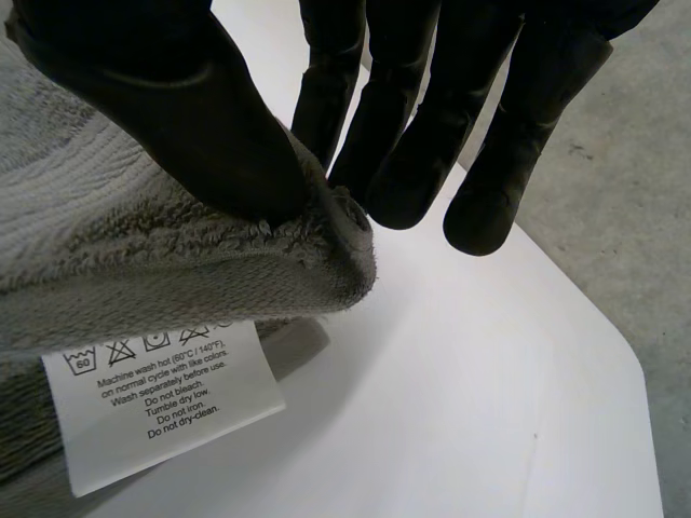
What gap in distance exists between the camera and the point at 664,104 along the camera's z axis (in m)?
0.431

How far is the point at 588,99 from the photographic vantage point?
1.517 feet

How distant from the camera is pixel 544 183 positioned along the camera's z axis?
0.514 m

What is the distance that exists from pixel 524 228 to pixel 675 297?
0.181m

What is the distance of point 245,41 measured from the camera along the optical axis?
440 millimetres

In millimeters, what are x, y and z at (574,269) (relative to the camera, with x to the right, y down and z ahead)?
(292, 17, 530)

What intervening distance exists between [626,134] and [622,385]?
10.48 inches

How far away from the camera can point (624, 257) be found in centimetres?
49.7

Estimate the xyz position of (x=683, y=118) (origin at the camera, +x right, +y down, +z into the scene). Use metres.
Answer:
(0.347, -0.139, 0.427)

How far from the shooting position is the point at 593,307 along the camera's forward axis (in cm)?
51.5

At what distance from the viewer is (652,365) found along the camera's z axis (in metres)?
0.517

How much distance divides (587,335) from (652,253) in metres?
0.130

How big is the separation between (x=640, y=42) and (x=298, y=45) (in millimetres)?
363

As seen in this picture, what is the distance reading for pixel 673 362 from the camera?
1.657 feet

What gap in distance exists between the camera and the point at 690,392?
19.92 inches

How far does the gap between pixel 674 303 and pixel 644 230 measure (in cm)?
9.4

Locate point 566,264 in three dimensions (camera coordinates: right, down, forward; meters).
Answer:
(0.283, 0.012, 0.534)

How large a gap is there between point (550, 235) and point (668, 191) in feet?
0.419
